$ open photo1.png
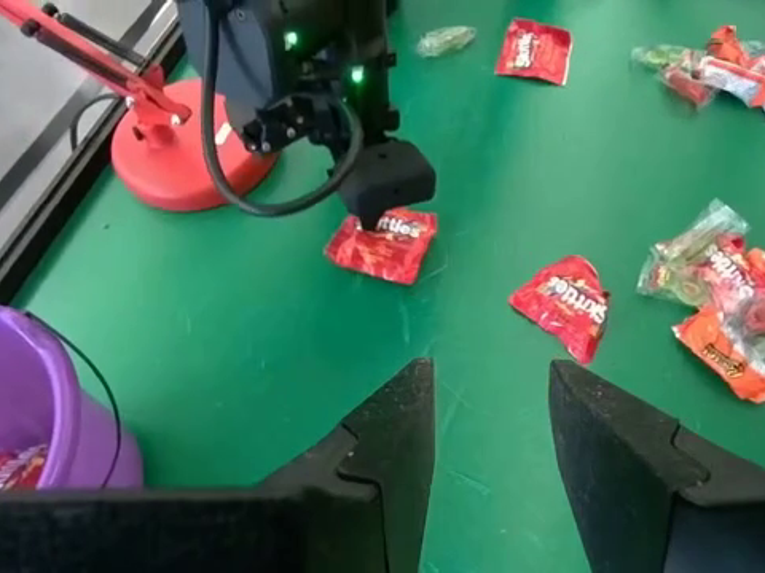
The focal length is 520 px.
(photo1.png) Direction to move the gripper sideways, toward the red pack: right.
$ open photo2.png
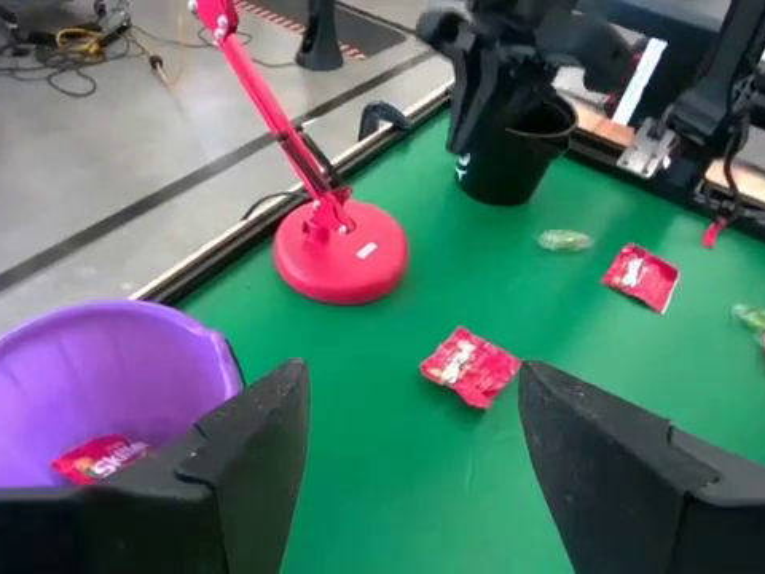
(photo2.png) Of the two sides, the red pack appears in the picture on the left.
